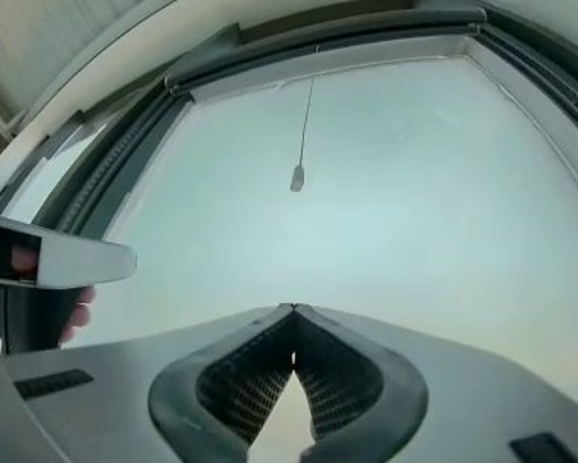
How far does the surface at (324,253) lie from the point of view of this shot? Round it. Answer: Somewhere near 24 cm.
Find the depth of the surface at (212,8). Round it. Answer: 80 cm.
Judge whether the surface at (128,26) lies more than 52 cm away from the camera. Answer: yep
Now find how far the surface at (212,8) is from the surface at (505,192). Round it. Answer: I'd say 138 cm.
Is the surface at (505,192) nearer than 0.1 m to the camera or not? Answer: nope
